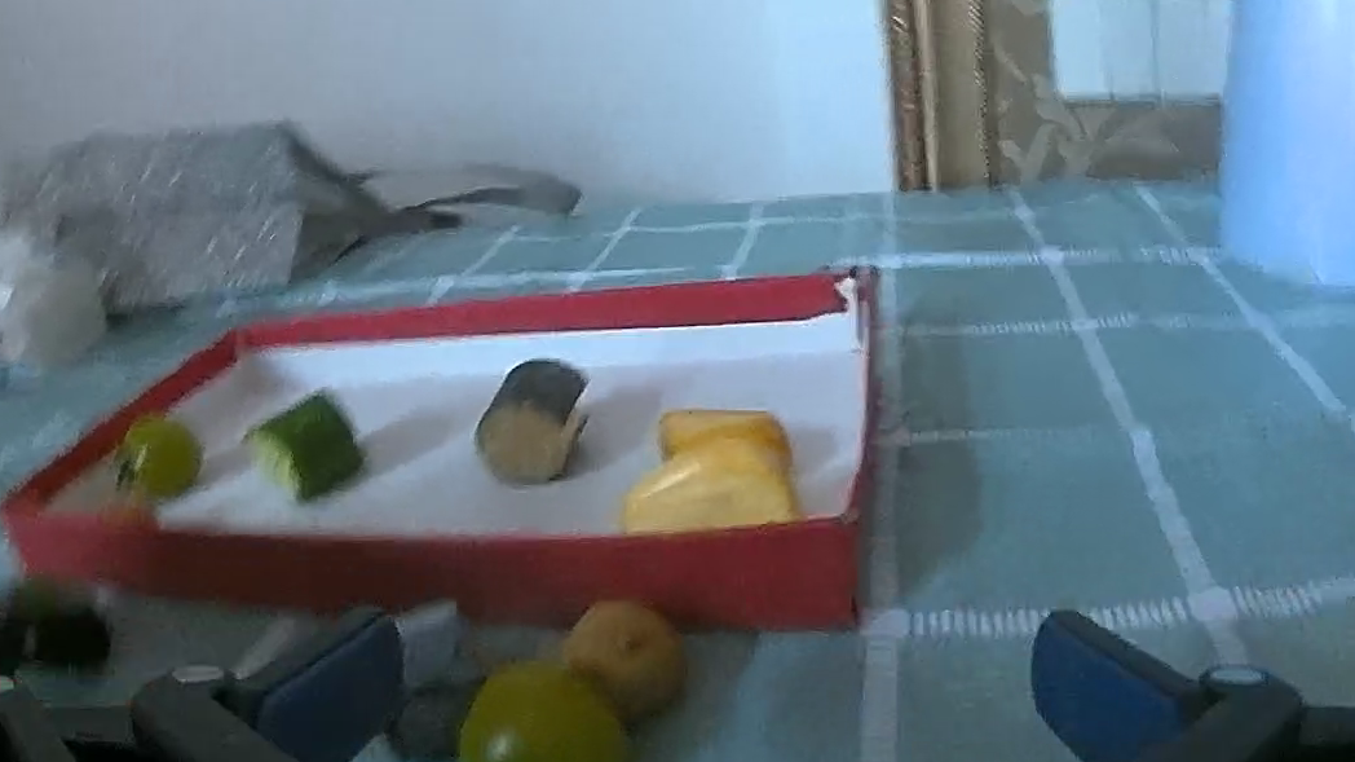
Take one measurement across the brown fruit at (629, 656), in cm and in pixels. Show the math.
Real span ≈ 3.0 cm
Endpoints: (585, 613), (675, 700)
Span in pixels = sqrt((675 - 585)^2 + (700 - 613)^2) = 125 px
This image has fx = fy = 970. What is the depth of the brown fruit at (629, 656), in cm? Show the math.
Distance = focal length * real span / span in pixels = 970 * 3.0 / 125 = 23.3 cm
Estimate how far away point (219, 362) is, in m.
0.435
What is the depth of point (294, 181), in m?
0.608
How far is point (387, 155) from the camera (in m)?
0.894
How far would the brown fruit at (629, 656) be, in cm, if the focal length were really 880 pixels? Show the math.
Distance = focal length * real span / span in pixels = 880 * 3.0 / 125 = 21.1 cm
